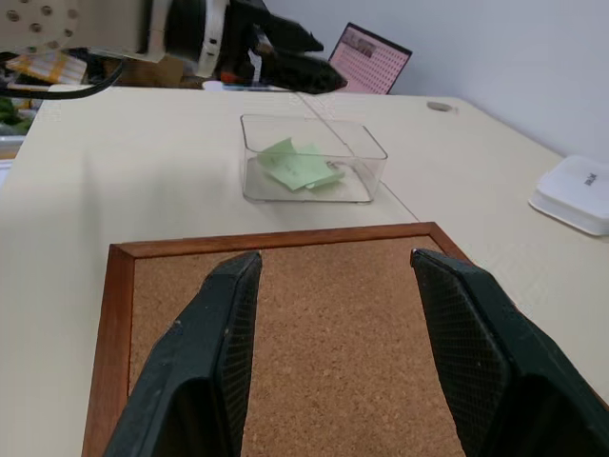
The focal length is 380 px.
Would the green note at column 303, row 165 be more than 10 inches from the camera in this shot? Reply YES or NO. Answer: YES
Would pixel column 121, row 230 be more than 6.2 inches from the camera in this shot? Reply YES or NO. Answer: YES
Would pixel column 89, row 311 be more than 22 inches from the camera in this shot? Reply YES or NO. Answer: NO
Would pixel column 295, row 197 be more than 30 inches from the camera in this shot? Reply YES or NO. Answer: NO
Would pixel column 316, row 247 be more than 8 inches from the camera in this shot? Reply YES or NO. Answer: YES
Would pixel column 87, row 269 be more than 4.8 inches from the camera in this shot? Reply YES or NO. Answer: YES
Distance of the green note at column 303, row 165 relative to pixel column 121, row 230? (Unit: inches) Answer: 7.1 inches
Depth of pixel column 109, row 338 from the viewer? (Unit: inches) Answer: 8.7 inches
